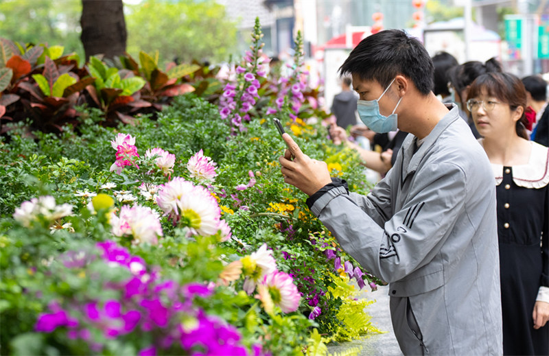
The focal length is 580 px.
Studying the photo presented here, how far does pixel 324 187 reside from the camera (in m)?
1.94

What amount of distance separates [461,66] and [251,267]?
328cm

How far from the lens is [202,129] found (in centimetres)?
342

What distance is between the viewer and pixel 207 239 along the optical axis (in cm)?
122

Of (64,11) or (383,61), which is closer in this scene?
(383,61)

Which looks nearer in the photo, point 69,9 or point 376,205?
point 376,205

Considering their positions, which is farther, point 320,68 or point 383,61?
point 320,68

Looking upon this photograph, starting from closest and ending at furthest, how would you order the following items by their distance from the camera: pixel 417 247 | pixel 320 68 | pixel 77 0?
1. pixel 417 247
2. pixel 320 68
3. pixel 77 0

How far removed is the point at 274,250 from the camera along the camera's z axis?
6.27 ft

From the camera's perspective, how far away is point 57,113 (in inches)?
167

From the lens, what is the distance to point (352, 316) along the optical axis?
2.73 meters

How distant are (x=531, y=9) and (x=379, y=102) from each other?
51810 millimetres

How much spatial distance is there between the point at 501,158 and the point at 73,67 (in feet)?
11.1

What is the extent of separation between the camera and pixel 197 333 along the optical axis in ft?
3.04

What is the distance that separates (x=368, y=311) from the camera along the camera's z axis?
131 inches

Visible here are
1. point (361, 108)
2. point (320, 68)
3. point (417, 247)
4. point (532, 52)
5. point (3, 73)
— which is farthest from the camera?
point (532, 52)

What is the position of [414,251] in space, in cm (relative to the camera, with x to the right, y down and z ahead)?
(43, 23, 179)

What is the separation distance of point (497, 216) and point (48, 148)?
8.51 ft

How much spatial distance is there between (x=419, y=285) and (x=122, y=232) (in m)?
1.06

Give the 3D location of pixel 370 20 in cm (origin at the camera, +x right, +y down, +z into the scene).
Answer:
(536, -878, 3203)

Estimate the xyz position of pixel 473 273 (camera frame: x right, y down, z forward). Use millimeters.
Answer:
(655, 314, 1897)

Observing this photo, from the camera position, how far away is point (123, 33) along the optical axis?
5664 mm

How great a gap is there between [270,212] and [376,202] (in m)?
0.44
